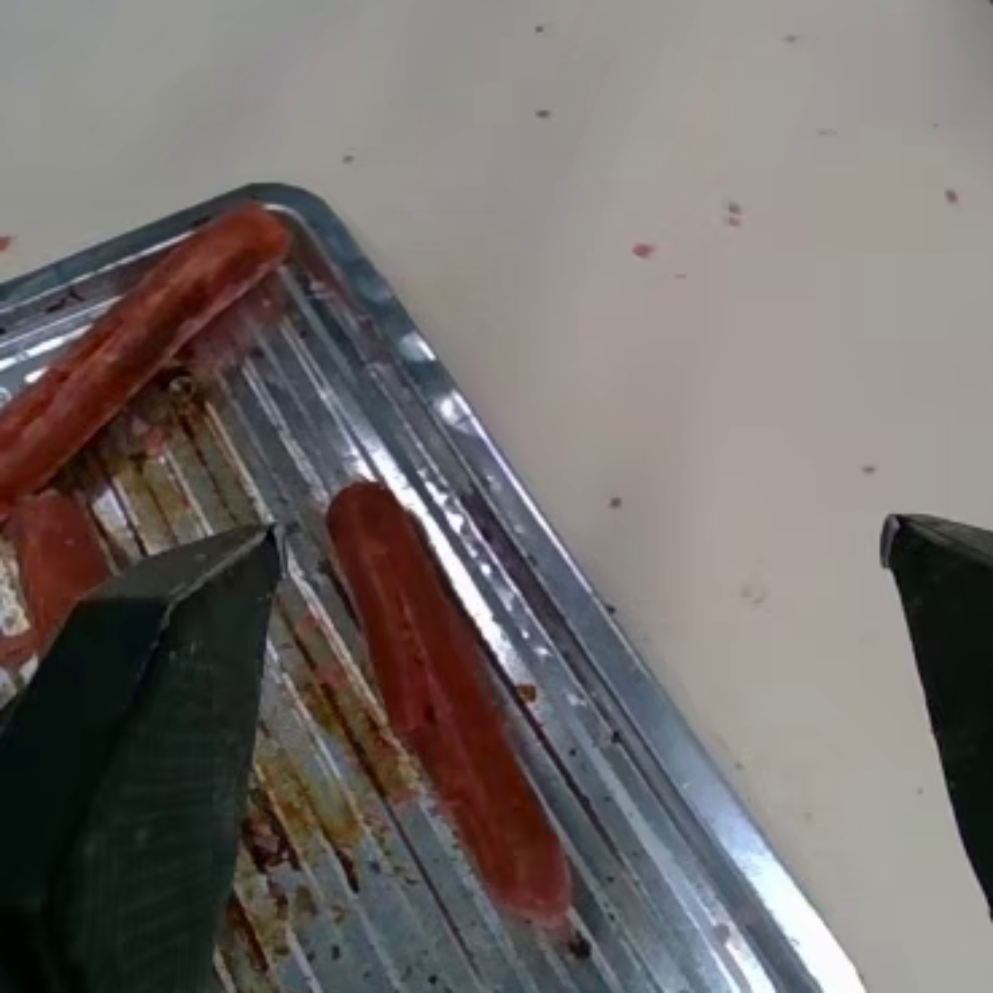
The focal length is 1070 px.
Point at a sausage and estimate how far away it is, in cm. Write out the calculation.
Position in the image: (442, 692)
Edges: (399, 736), (494, 699)
Span in the image = √((494 - 399)² + (736 - 699)²) = 102 px
Actual span ≈ 1.8 cm
Depth = focal length × actual span / span in the image = 1070 × 1.8 / 102 = 18.9 cm
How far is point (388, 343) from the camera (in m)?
0.235
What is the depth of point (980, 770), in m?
0.083
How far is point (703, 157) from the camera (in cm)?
28.5
